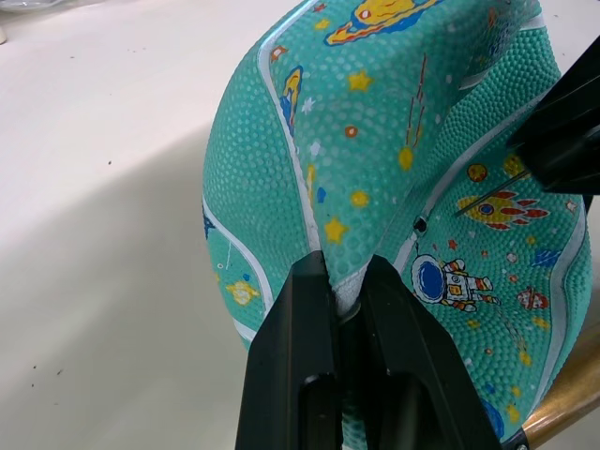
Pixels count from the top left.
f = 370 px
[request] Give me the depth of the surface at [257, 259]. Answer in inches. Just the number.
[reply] 4.7
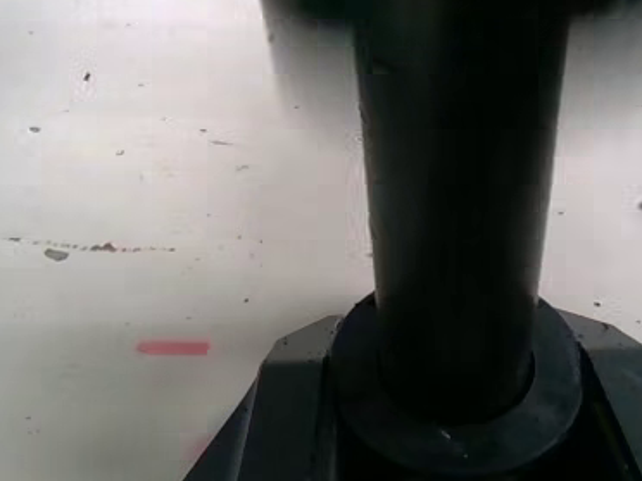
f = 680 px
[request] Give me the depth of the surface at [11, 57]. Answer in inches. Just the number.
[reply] 7.1
